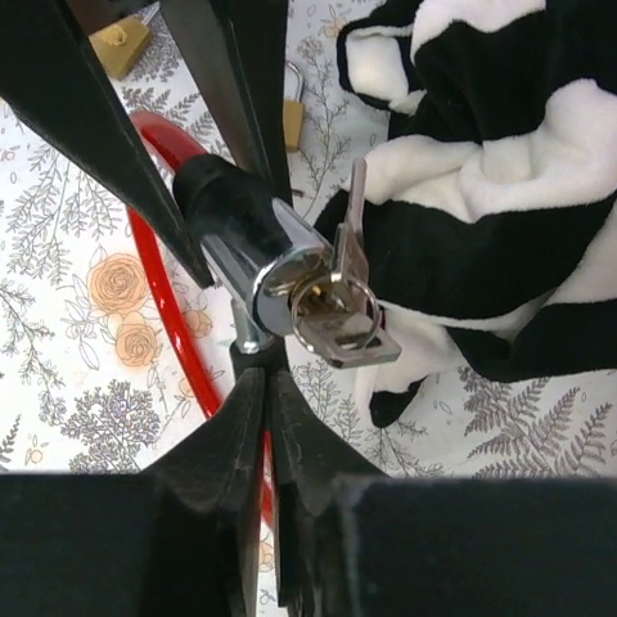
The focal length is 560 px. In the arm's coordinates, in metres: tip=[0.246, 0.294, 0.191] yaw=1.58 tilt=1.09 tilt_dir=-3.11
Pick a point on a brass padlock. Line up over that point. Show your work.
Brass padlock: pixel (118, 41)
Going straight down, the gripper lands at: (288, 410)
Gap right in the image ≈ -0.110 m
Gap up in the image ≈ 0.244 m
Image right, in the arm's axes = (cos(yaw), sin(yaw)) = (cos(1.58), sin(1.58)) = (-0.009, 1.000)
Image up, in the arm's axes = (-sin(yaw), cos(yaw)) = (-1.000, -0.009)
Move = gap right × image right + gap up × image up = -0.110 × (-0.009, 1.000) + 0.244 × (-1.000, -0.009) = (-0.243, -0.112) m
New position = tip + move = (0.246, 0.294) + (-0.243, -0.112) = (0.003, 0.182) m
Distance to move = √((-0.243)² + (-0.112)²) = 0.268 m
Lined up already (within 0.02 m)? 0.268 ≥ 0.02, so no
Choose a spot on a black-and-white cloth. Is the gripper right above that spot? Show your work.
Black-and-white cloth: pixel (572, 106)
Going straight down, the gripper lands at: (288, 410)
Gap right in the image ≈ 0.133 m
Gap up in the image ≈ 0.130 m
Image right, in the arm's axes = (cos(yaw), sin(yaw)) = (cos(1.58), sin(1.58)) = (-0.009, 1.000)
Image up, in the arm's axes = (-sin(yaw), cos(yaw)) = (-1.000, -0.009)
Move = gap right × image right + gap up × image up = 0.133 × (-0.009, 1.000) + 0.130 × (-1.000, -0.009) = (-0.131, 0.132) m
New position = tip + move = (0.246, 0.294) + (-0.131, 0.132) = (0.115, 0.426) m
Distance to move = √((-0.131)² + 0.132²) = 0.186 m
Lined up (within 0.02 m)? 0.186 ≥ 0.02, so no
